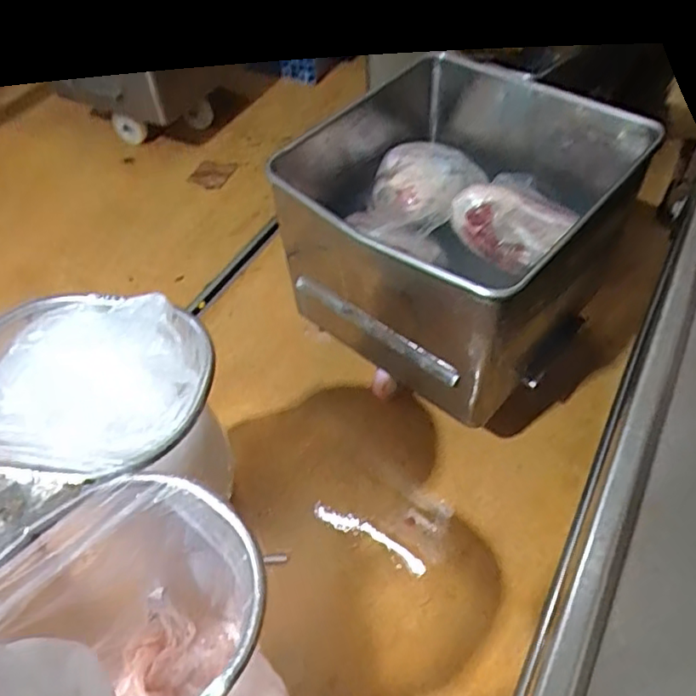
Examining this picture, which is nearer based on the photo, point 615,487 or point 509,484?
point 615,487

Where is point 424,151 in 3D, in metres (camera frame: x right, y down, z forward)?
(0.186, -0.480, 1.440)

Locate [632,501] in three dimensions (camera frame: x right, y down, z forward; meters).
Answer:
(0.288, 0.155, 0.596)

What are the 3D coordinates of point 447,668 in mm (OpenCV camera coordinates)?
(208, 671, 1233)

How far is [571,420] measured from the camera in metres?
1.527

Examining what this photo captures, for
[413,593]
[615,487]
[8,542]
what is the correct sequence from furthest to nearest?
[413,593] > [8,542] > [615,487]

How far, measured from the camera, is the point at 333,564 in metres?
1.388

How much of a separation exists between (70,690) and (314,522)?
1269 millimetres

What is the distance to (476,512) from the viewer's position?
4.703ft

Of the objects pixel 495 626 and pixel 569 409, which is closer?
pixel 495 626

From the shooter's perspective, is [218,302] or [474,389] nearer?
[474,389]

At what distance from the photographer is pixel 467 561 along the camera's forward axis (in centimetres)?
137.0

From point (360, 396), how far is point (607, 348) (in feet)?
2.166

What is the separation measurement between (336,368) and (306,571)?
1.910ft

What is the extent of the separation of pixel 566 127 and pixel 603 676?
4.151 feet

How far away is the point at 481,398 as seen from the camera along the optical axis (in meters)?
1.306

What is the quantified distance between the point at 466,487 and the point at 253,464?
0.559 meters

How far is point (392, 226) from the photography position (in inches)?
53.62

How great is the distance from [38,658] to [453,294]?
91.3 centimetres

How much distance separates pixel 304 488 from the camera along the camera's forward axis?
60.75 inches

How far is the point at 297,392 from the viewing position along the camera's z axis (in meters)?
1.736

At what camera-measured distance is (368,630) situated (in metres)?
1.290

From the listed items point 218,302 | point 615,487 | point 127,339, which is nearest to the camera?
point 615,487
